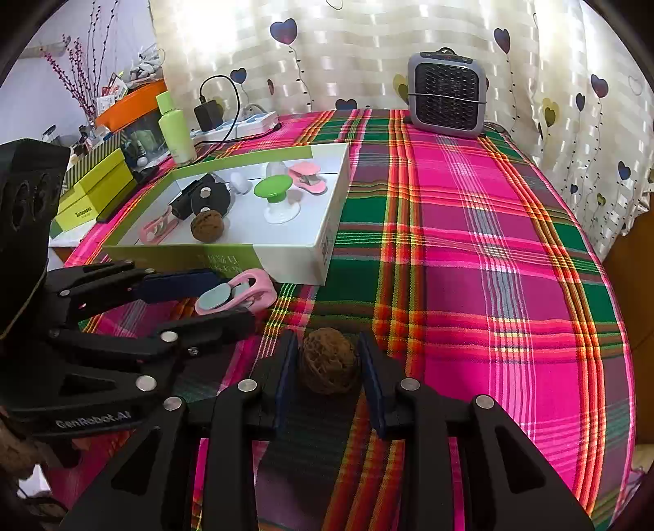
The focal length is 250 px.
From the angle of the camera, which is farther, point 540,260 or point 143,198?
point 143,198

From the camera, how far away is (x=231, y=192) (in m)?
0.26

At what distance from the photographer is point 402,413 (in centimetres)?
6.9

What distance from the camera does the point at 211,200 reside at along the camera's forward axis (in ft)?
0.74

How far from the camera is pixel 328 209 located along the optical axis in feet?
0.52

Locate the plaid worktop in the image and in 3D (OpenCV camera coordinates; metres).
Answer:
(470, 253), at (0.103, -0.014, 0.157)

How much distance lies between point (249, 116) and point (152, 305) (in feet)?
1.45

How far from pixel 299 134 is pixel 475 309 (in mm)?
368

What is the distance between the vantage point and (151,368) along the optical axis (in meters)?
0.07

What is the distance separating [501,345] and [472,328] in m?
0.02

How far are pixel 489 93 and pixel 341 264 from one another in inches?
22.49

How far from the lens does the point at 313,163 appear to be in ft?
0.73

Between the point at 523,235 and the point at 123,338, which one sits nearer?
the point at 123,338

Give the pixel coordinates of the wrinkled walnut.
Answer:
[327, 360]

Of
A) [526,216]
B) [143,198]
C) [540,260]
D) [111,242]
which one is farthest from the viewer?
[143,198]

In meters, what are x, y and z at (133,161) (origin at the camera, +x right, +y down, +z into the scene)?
(-0.543, -0.319, 0.506)

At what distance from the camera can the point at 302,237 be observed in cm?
19.2

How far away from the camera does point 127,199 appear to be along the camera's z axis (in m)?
0.35

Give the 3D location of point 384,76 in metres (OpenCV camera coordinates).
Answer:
(0.129, -0.425, 0.406)
